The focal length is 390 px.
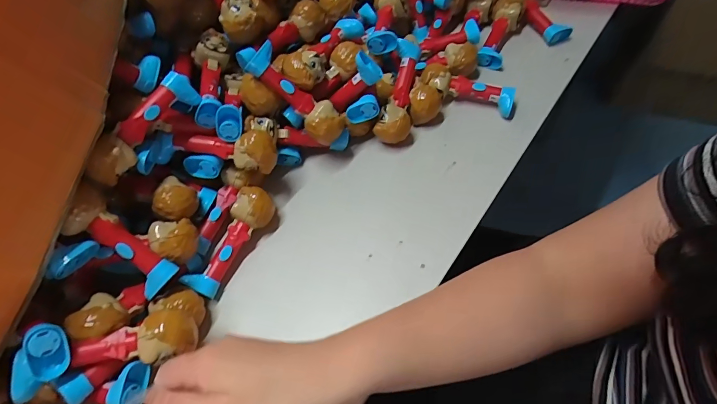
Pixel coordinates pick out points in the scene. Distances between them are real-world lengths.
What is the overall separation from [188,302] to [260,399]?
153 millimetres

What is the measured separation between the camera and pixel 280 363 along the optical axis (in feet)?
0.858

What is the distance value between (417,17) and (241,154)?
0.373m

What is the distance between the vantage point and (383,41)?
483mm

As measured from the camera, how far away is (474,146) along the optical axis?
0.515 metres

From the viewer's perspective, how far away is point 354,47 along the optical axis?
0.456 meters

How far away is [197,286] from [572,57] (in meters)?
0.590

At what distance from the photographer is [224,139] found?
40.7 cm

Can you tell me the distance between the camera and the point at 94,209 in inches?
13.13

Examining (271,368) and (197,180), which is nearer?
(271,368)

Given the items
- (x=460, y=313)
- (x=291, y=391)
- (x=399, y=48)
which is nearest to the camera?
(x=291, y=391)

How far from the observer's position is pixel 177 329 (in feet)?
1.035

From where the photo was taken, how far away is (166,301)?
1.169ft

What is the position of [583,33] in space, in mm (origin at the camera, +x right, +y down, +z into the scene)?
(344, -258, 599)

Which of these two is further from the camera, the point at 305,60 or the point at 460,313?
the point at 305,60

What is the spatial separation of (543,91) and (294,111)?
1.135 feet

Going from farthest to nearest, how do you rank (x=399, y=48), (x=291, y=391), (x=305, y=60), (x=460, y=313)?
(x=399, y=48) > (x=305, y=60) > (x=460, y=313) > (x=291, y=391)

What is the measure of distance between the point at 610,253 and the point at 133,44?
18.86 inches

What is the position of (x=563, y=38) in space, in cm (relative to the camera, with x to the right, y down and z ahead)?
(30.5, -24.3, 58.2)

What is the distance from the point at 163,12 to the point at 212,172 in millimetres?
172

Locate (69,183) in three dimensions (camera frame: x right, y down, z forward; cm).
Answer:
(-23.5, -1.5, 31.6)

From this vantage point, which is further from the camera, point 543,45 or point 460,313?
point 543,45

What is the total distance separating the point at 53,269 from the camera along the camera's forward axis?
1.038 feet
